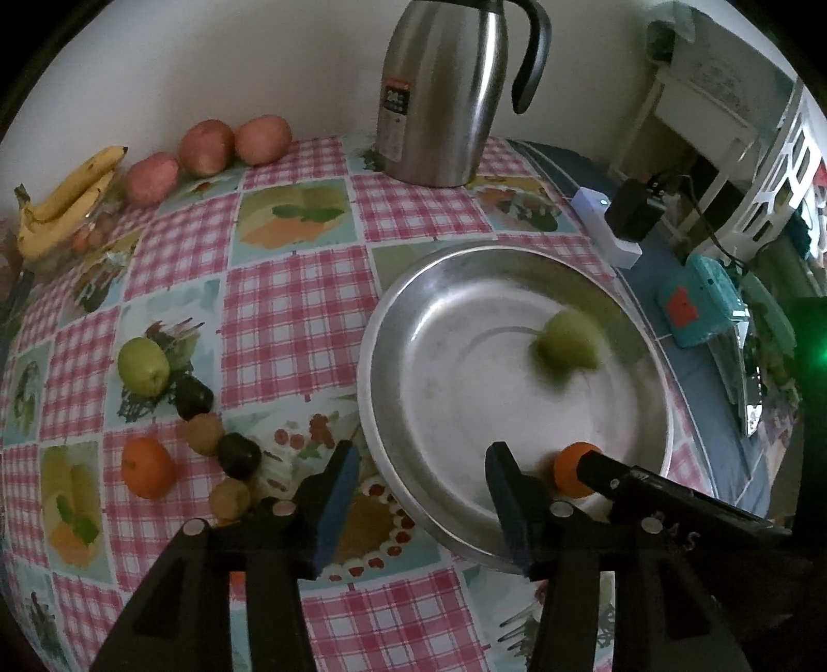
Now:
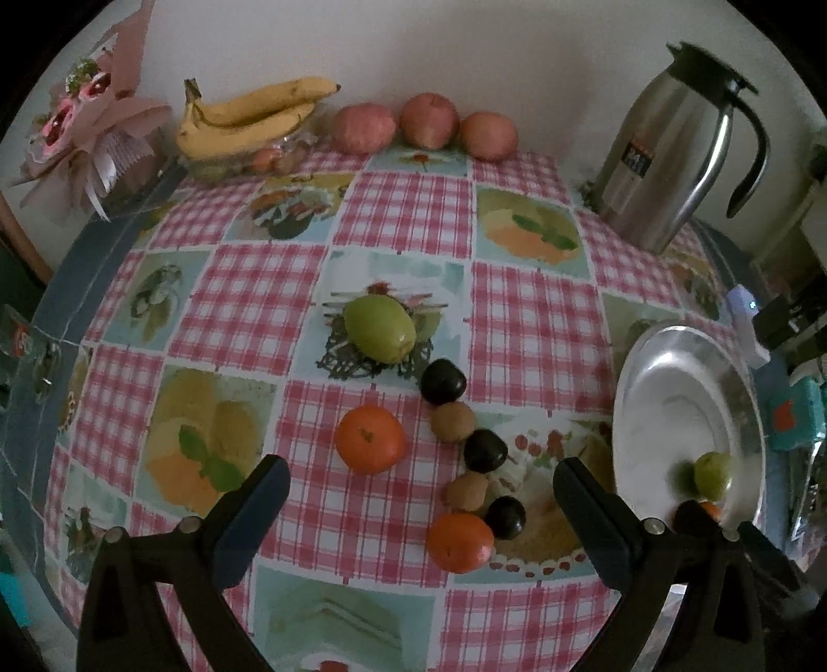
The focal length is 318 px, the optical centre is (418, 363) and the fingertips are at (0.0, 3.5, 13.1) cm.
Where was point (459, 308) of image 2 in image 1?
[213, 322]
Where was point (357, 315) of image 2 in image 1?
[120, 363]
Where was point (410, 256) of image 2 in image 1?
[176, 288]
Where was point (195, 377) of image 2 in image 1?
[56, 453]
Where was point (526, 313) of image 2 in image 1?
[277, 302]
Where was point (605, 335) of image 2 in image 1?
[375, 292]
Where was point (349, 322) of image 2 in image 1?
[119, 371]
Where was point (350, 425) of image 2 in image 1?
[124, 459]
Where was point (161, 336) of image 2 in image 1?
[33, 427]
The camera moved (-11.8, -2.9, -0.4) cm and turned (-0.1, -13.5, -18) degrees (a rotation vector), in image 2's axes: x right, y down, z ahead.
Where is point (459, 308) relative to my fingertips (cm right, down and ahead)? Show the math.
Match in image 1: (213, 322)
Lens distortion: too large to triangulate
Depth ≈ 23.5 cm
Right of the camera = (x - centre x) * depth / focal length = (459 - 418) * 23.5 / 318 = 3.0 cm
Down from the camera = (y - centre y) * depth / focal length = (308 - 363) * 23.5 / 318 = -4.1 cm
Offset = (right, down, depth) - fingertips = (3.0, -4.1, 23.5) - (0.0, 3.5, 13.1) = (3.0, -7.6, 10.4) cm
Between the fingers? no
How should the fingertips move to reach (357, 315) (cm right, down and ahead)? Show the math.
Match in image 1: (120, 363)
Lens distortion: too large to triangulate
Depth ≈ 19.3 cm
Right of the camera = (x - centre x) * depth / focal length = (357 - 418) * 19.3 / 318 = -3.7 cm
Down from the camera = (y - centre y) * depth / focal length = (315 - 363) * 19.3 / 318 = -2.9 cm
Offset = (right, down, depth) - fingertips = (-3.7, -2.9, 19.3) - (0.0, 3.5, 13.1) = (-3.7, -6.4, 6.2) cm
Between the fingers? no
